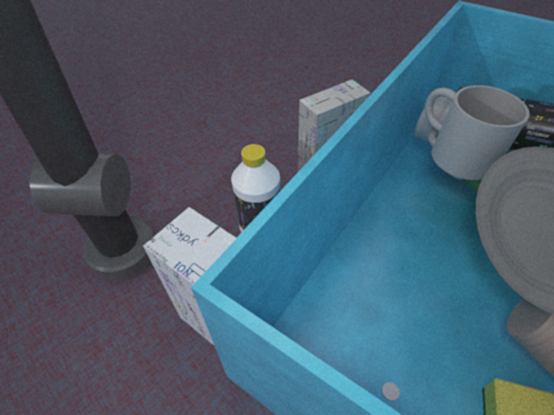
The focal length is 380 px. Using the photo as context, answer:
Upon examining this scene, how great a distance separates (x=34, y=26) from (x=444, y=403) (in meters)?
0.549

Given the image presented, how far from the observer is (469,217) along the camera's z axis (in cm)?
59.1

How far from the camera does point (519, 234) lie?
0.393m

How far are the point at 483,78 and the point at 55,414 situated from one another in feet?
2.530

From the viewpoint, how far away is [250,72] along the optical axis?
884mm

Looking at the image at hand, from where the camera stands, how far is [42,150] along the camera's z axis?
381 millimetres

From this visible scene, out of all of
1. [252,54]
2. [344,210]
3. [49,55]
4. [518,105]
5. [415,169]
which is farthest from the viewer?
[252,54]

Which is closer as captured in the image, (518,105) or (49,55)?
(49,55)

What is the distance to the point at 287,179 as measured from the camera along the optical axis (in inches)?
25.91

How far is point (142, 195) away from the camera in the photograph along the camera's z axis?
0.642m

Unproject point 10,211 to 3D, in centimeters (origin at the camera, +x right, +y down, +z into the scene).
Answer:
(-43.8, 0.6, 62.7)

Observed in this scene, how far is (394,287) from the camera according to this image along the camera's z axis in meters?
0.518

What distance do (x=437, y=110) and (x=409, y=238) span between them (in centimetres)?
18.7

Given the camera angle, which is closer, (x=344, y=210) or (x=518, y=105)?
(x=518, y=105)

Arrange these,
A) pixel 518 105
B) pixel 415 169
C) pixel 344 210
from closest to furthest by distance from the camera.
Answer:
pixel 518 105, pixel 344 210, pixel 415 169

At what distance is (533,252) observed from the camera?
38.9cm

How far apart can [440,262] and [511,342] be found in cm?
12.8

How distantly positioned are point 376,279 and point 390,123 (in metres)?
0.218

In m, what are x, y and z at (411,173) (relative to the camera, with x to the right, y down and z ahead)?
(0.232, -0.059, 0.656)

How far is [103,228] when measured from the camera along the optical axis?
475 millimetres

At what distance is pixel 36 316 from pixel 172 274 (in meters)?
0.269

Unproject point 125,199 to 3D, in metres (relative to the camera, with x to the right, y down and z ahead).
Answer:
(-0.188, -0.010, 0.474)

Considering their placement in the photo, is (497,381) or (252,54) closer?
(497,381)
